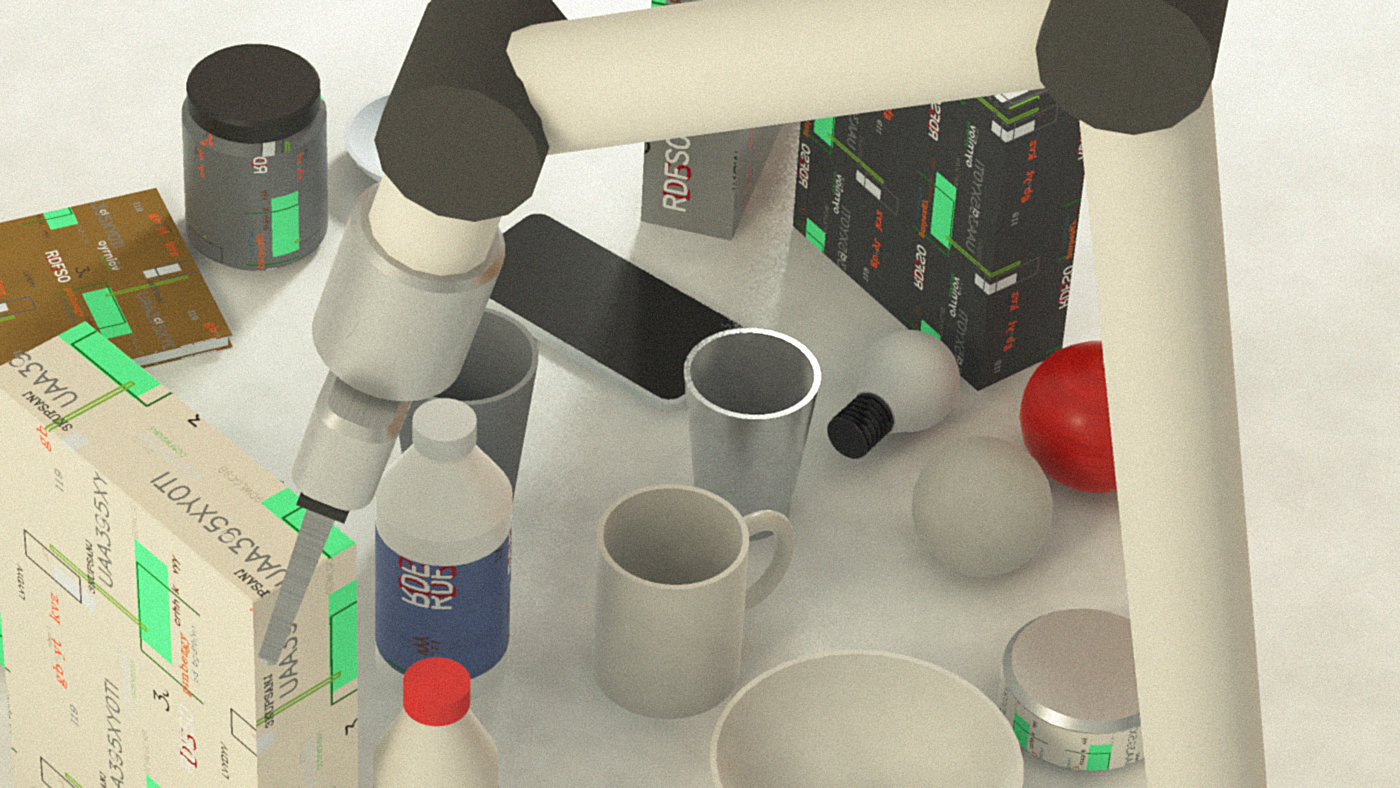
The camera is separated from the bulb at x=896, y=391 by 2.38 m.
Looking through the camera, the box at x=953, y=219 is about 2.40 m away.
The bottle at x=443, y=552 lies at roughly 2.19 m from the camera.
